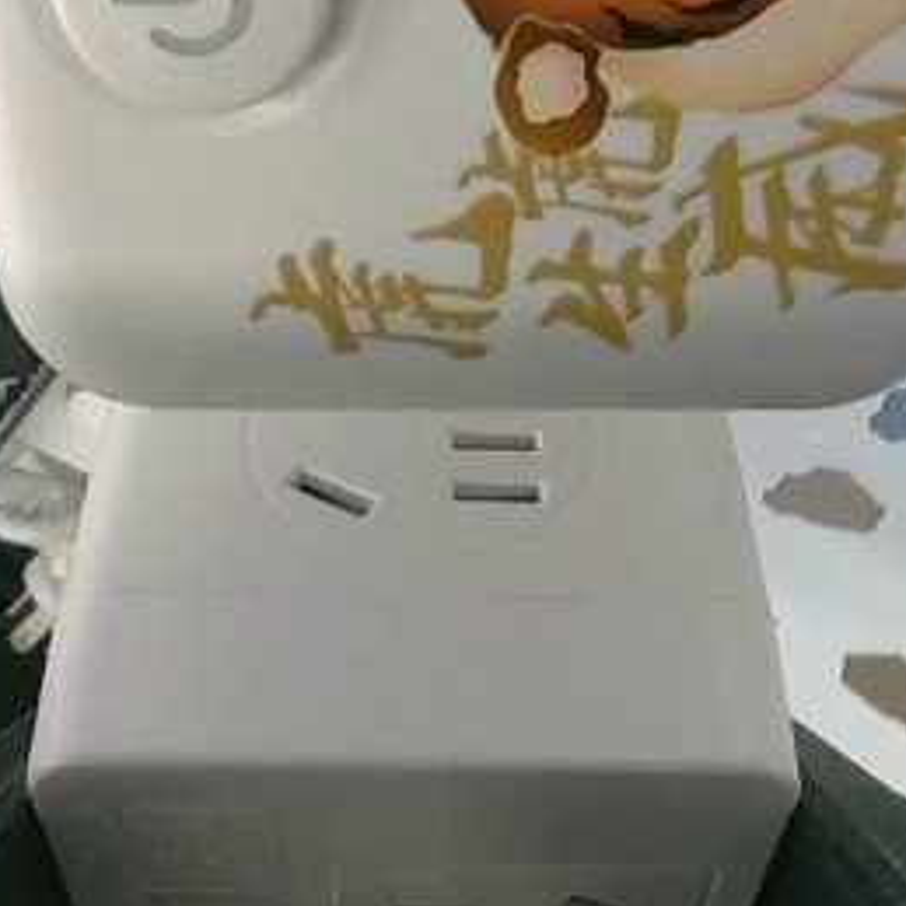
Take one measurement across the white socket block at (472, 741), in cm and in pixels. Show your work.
True size ≈ 5.6 cm
Edges: (36, 739), (792, 744)
Apparent size = √((792 - 36)² + (744 - 739)²) = 756 px
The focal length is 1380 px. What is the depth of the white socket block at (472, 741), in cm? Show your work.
Distance from the camera = focal length × true size / apparent size = 1380 × 5.6 / 756 = 10.2 cm
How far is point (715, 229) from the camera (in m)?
0.07
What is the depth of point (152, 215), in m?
0.07
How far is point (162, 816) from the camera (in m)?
0.10
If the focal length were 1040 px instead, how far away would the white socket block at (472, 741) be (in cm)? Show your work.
Distance from the camera = focal length × true size / apparent size = 1040 × 5.6 / 756 = 7.7 cm
